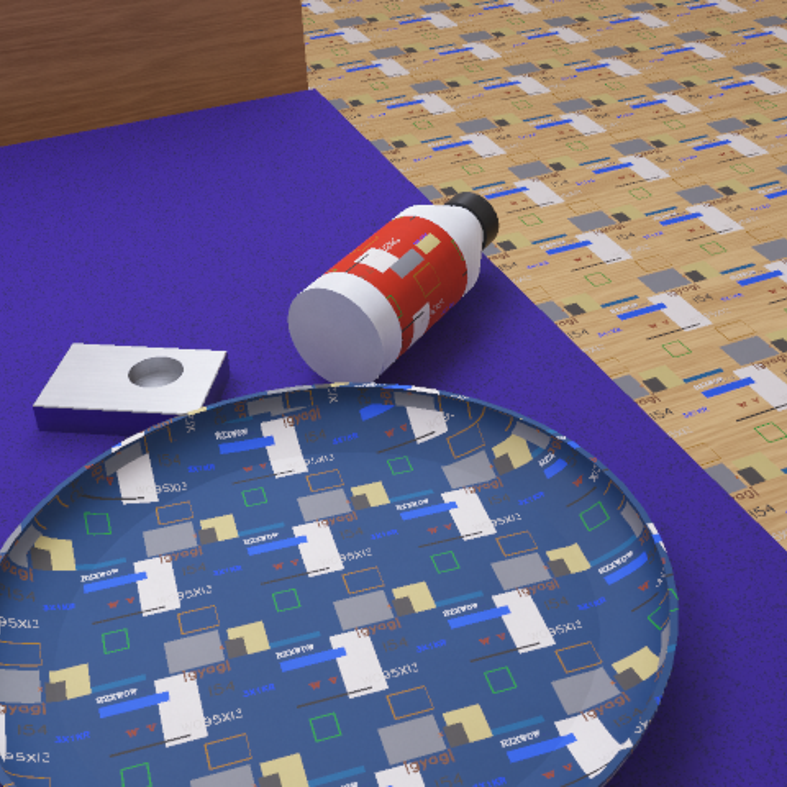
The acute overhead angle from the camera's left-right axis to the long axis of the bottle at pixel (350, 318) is 58°.
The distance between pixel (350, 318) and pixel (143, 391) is 9 cm.
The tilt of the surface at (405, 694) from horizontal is 0°.
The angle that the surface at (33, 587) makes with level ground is 26°.
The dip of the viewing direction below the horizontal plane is 36°.
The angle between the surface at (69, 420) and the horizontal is 90°.
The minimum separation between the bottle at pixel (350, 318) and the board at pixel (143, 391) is 3 cm.
